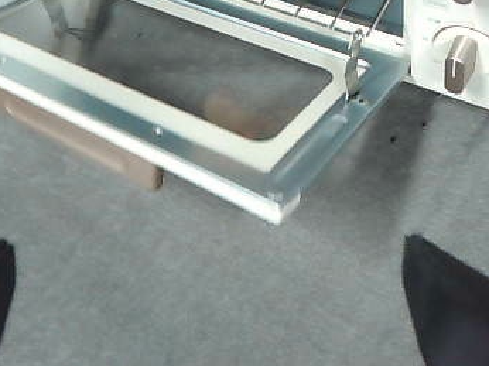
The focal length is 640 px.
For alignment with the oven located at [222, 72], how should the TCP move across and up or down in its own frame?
It's 0.011m to the right and 0.078m down.
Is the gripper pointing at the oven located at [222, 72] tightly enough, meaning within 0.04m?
No.
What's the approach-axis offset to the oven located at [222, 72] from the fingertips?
Looks like 0.350m.
